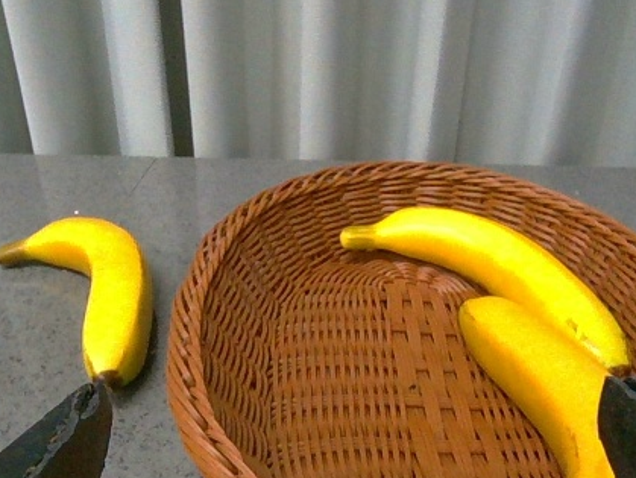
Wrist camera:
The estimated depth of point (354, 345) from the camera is 34.4 centimetres.
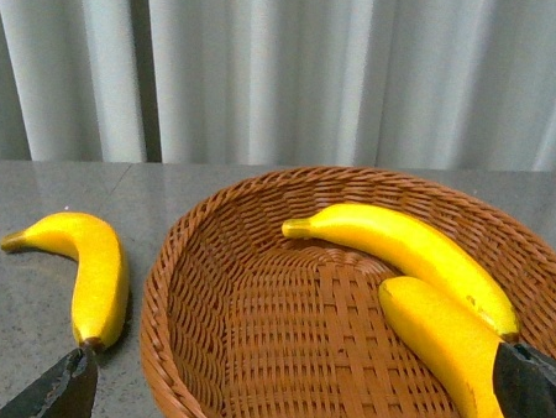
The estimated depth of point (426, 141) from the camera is 66.5 centimetres.
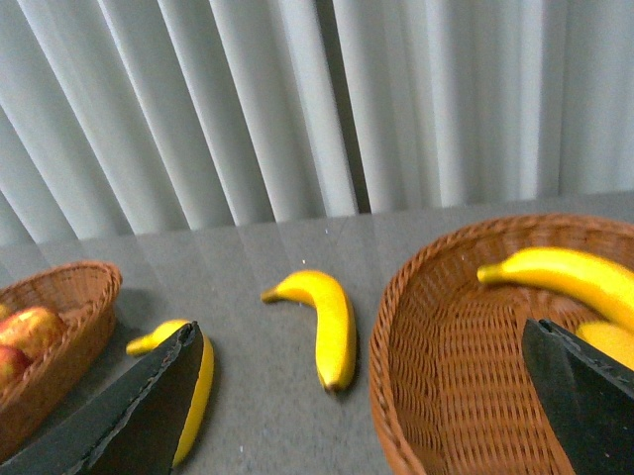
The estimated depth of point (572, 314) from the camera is 34.0 centimetres.
